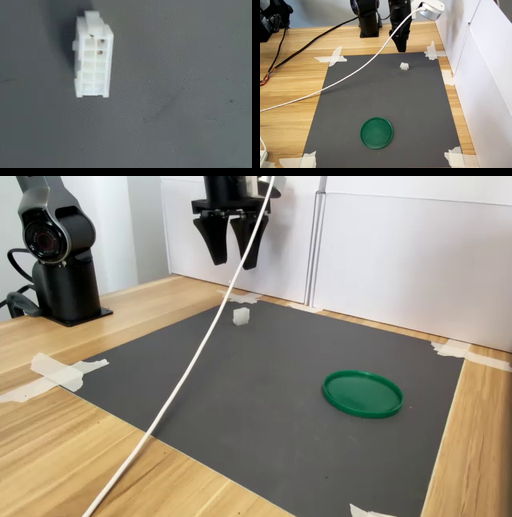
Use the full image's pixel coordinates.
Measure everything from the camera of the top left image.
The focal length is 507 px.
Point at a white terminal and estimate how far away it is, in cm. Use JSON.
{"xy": [94, 57], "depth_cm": 17.9}
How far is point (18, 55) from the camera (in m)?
0.198
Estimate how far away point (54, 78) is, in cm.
20.3
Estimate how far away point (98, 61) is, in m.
0.180
